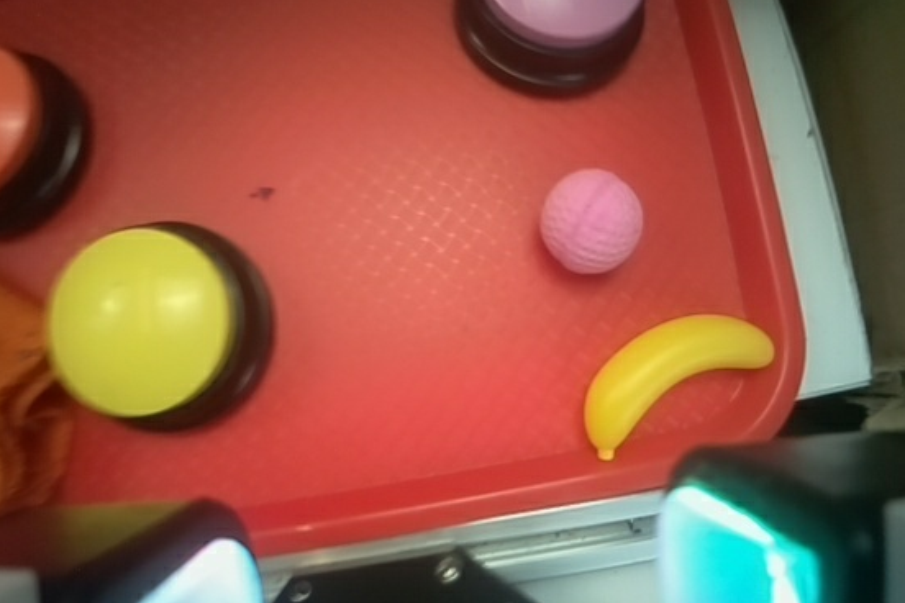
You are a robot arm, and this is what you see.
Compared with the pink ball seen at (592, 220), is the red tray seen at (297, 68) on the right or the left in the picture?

left

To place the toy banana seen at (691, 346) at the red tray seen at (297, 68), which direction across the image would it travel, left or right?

left

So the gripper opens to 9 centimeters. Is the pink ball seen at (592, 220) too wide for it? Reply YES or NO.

NO

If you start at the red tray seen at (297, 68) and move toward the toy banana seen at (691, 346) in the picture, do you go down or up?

down

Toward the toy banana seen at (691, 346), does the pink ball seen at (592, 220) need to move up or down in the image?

down

